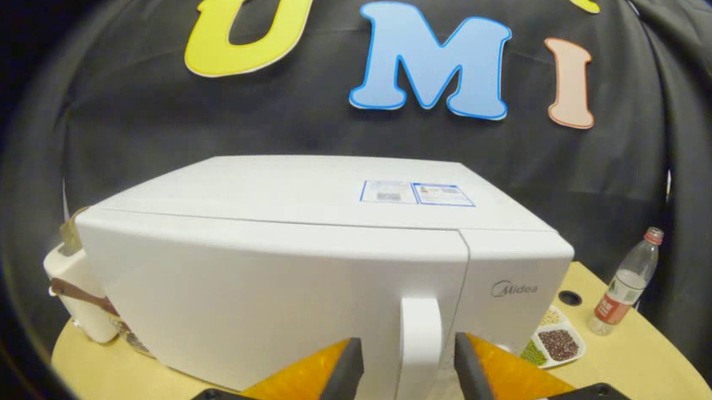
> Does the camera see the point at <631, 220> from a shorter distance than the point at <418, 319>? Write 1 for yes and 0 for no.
0
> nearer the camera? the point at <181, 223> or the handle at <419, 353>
handle at <419, 353>
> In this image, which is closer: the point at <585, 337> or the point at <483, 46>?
point at <585, 337>
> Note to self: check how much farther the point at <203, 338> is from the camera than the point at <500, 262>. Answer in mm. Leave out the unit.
54
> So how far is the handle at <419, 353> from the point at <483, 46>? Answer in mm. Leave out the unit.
667
